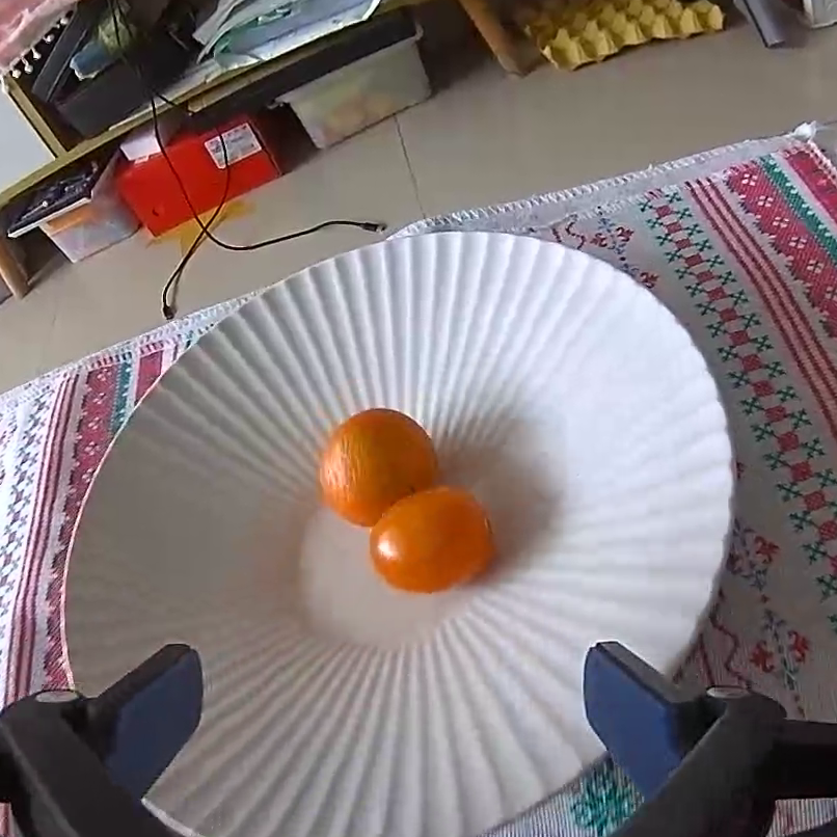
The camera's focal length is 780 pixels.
[request] Take the white ribbed plate at (373,724) as the reference point: in the frame, is the big orange at (378,457) up or down from it?
[reply] up
[request] Is a gripper opening of 0.075m wide enough to fit around the big orange at (378,457)? (yes/no)
[reply] yes
